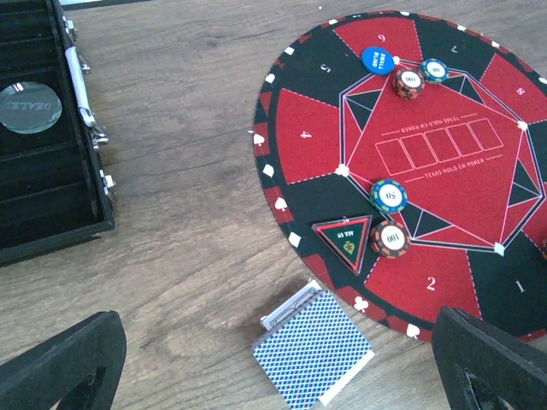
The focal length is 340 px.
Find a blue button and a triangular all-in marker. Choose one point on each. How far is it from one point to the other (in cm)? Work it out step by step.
Blue button: at (377, 60), depth ≈ 46.7 cm
Triangular all-in marker: at (346, 239), depth ≈ 36.0 cm
Offset in the image plane ≈ 25.0 cm
Depth offset = 46.7 − 36.0 = 10.7 cm
Total distance = √(offset in the image plane² + depth offset²) = √(25.0² + 10.7²) = 27.2 cm
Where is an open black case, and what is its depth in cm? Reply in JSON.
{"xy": [43, 179], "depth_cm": 33.1}
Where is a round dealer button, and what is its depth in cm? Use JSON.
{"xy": [30, 108], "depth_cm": 35.1}
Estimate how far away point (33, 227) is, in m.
0.314
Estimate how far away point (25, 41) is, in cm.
36.9
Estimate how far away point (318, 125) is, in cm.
41.4
